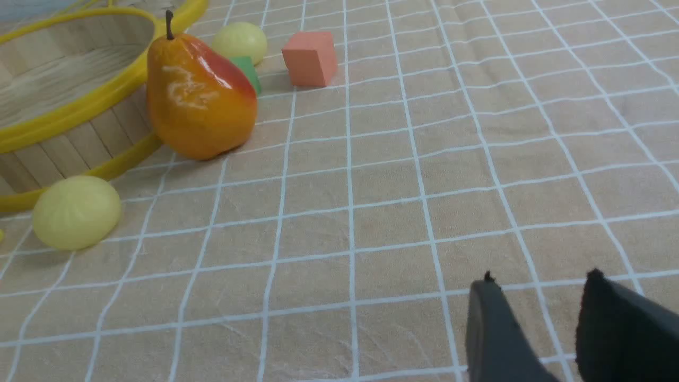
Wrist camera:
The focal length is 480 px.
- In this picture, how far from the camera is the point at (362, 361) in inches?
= 9.3
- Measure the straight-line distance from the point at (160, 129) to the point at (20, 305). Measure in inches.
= 5.8
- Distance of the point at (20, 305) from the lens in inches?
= 12.1
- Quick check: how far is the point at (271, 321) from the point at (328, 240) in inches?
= 2.4
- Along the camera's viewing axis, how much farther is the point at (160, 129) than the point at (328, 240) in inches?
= 2.4
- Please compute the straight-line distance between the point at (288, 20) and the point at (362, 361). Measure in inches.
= 17.3
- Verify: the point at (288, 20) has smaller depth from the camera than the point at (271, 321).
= no
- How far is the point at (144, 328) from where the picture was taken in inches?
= 10.9
